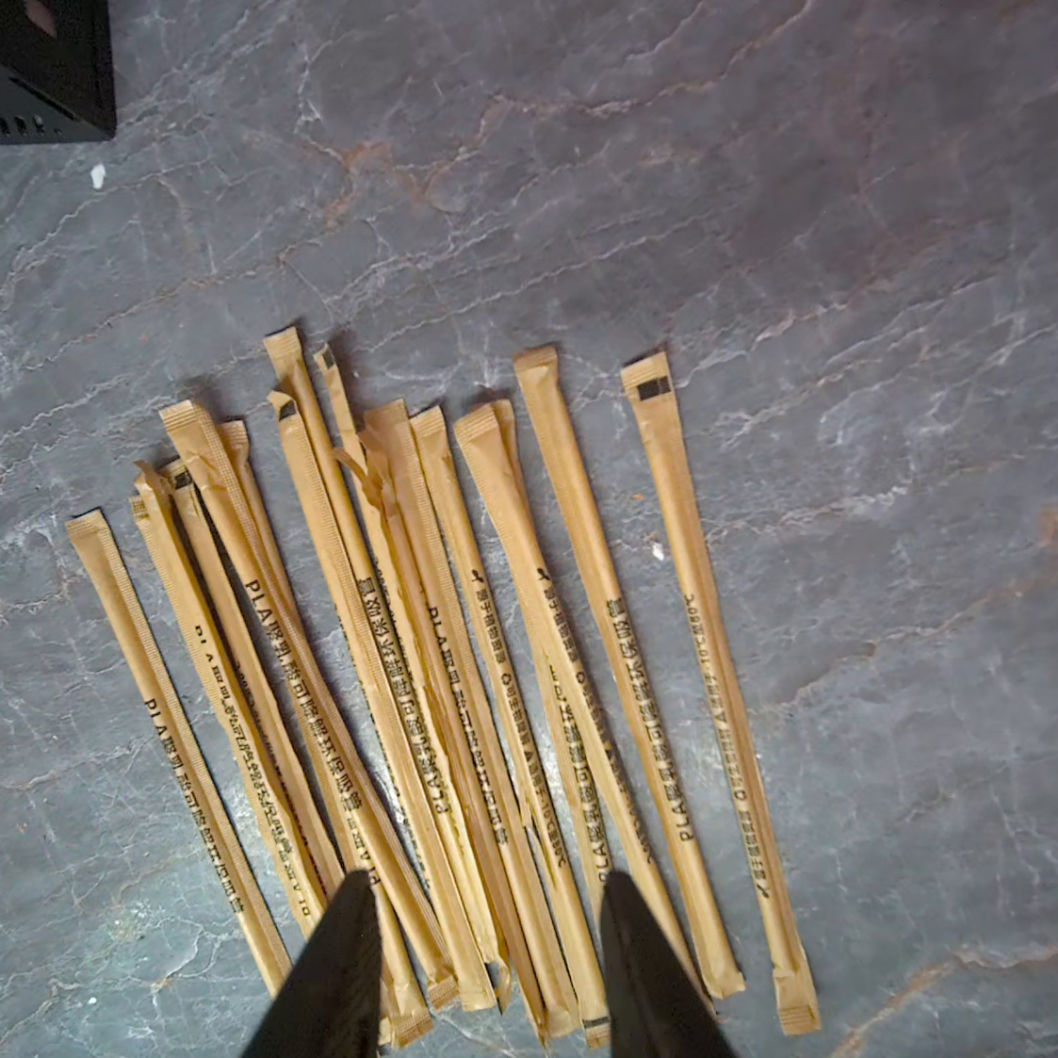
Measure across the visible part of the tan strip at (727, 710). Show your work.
Physical size ~ 24.0 cm
Edges: (642, 360), (806, 1032)
Size in the image = sqrt((806 - 642)**2 + (1032 - 360)**2) = 692 px
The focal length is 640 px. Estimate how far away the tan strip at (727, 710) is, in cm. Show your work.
Distance from the camera = focal length * physical size / size in the image = 640 * 24.0 / 692 = 22.2 cm
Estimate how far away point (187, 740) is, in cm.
25.8
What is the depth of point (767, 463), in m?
0.217
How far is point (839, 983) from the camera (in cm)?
24.5
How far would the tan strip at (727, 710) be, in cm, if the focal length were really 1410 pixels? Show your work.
Distance from the camera = focal length * physical size / size in the image = 1410 * 24.0 / 692 = 48.9 cm
